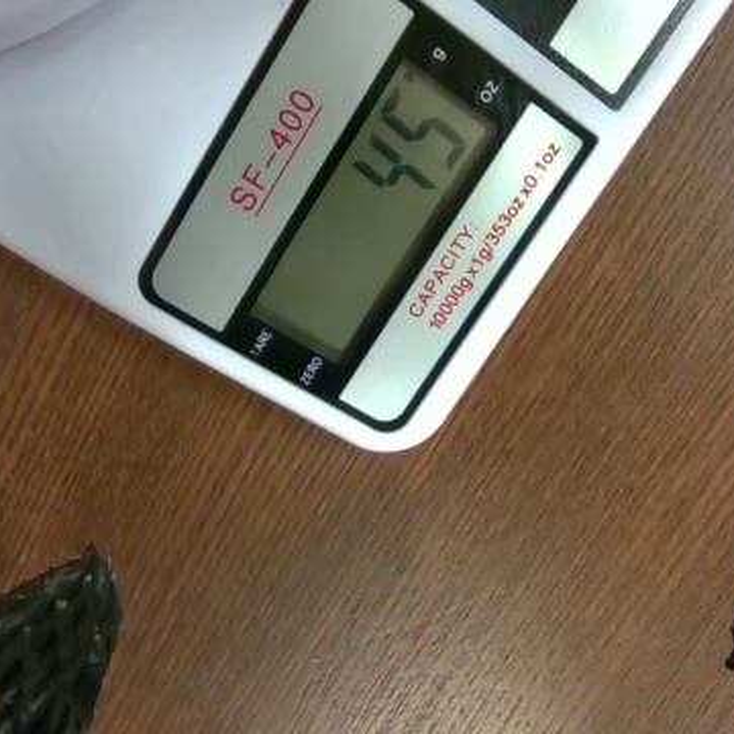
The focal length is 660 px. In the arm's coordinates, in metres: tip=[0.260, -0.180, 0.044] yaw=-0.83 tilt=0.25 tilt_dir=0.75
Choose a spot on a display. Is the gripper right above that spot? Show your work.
Display: pixel (408, 162)
Going straight down, the gripper lands at: (436, 469)
Gap right in the picture ≈ -0.006 m
Gap up in the picture ≈ 0.065 m
Picture right, in the arm's axes = (cos(yaw), sin(yaw)) = (cos(-0.83), sin(-0.83)) = (0.675, -0.738)
Picture up, in the arm's axes = (-sin(yaw), cos(yaw)) = (0.738, 0.675)
Move = gap right × picture right + gap up × picture up = -0.006 × (0.675, -0.738) + 0.065 × (0.738, 0.675) = (0.044, 0.048) m
New position = tip + move = (0.260, -0.180) + (0.044, 0.048) = (0.304, -0.132) m
Length of the move = √(0.044² + 0.048²) = 0.065 m
Lined up (within 0.02 m)? 0.065 ≥ 0.02, so no
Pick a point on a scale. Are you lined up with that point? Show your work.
Scale: pixel (300, 174)
Going straight down, the gripper lands at: (436, 469)
Gap right in the picture ≈ -0.025 m
Gap up in the picture ≈ 0.062 m
Picture right, in the arm's axes = (cos(yaw), sin(yaw)) = (cos(-0.83), sin(-0.83)) = (0.675, -0.738)
Picture up, in the arm's axes = (-sin(yaw), cos(yaw)) = (0.738, 0.675)
Move = gap right × picture right + gap up × picture up = -0.025 × (0.675, -0.738) + 0.062 × (0.738, 0.675) = (0.029, 0.060) m
New position = tip + move = (0.260, -0.180) + (0.029, 0.060) = (0.289, -0.120) m
Length of the move = √(0.029² + 0.060²) = 0.067 m
Lined up (within 0.02 m)? 0.067 ≥ 0.02, so no
